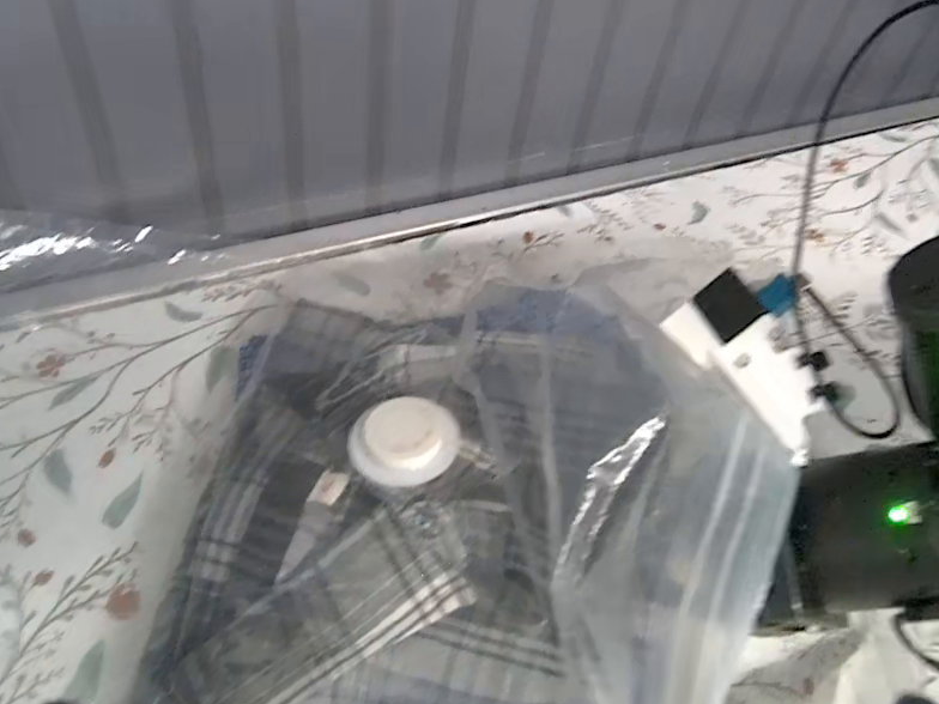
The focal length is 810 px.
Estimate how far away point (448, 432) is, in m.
0.40
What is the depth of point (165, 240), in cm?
52.4
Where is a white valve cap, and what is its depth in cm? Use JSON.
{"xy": [403, 437], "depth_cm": 38.8}
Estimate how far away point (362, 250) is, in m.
0.55
